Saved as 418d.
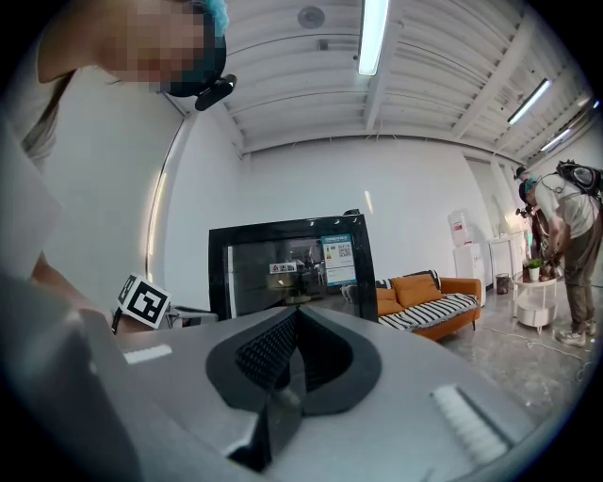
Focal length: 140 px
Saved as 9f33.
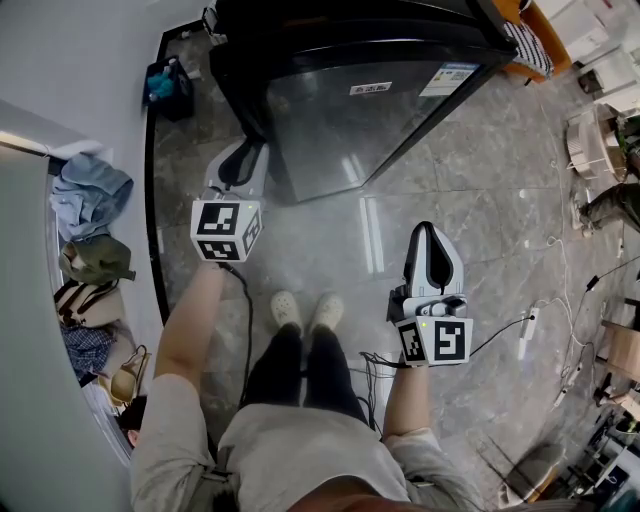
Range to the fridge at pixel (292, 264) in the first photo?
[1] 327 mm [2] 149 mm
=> [1]
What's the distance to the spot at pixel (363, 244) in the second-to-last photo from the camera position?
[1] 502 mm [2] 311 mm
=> [2]
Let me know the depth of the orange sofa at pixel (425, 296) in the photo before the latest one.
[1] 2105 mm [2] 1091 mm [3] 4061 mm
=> [2]
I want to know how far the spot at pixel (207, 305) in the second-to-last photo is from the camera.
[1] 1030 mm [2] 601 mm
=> [1]
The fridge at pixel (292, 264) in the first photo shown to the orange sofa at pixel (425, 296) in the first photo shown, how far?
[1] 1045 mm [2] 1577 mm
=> [2]
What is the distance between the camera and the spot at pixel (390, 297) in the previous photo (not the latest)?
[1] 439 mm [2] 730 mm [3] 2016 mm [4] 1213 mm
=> [4]
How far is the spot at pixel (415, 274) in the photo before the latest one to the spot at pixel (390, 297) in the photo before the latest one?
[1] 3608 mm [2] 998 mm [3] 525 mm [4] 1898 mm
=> [3]
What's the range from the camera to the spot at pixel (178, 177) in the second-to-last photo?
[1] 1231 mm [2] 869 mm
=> [2]
